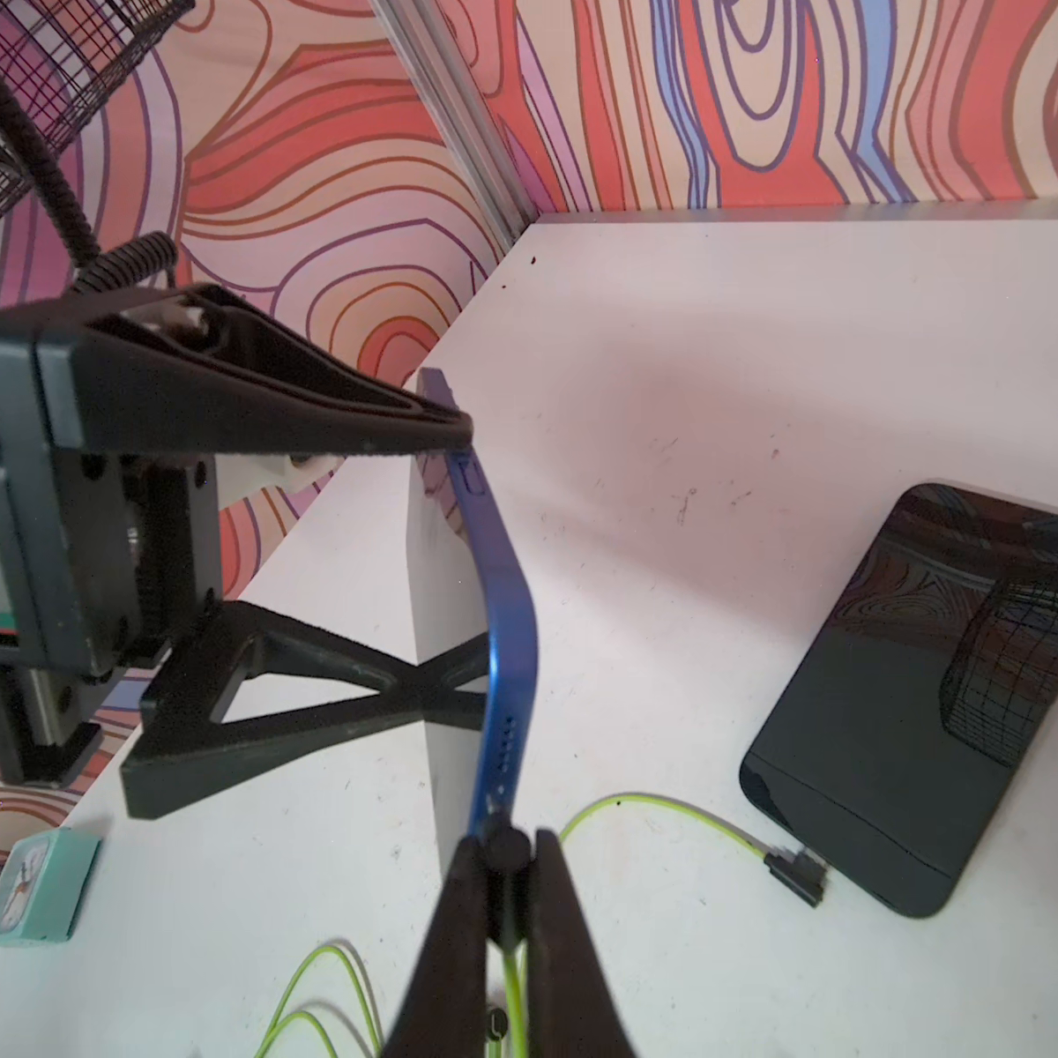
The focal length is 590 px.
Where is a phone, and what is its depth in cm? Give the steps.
Position in the image: (897, 733)
Edges: (828, 861), (1021, 504)
Apparent span = sqrt((1021 - 828)**2 + (861 - 504)**2) = 406 px
True span ~ 15.1 cm
Depth = focal length * true span / apparent span = 590 * 15.1 / 406 = 21.9 cm
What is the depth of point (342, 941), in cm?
29.1
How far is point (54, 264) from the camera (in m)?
0.406
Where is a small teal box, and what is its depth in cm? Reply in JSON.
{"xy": [40, 887], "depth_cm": 37.9}
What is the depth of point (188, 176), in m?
0.441
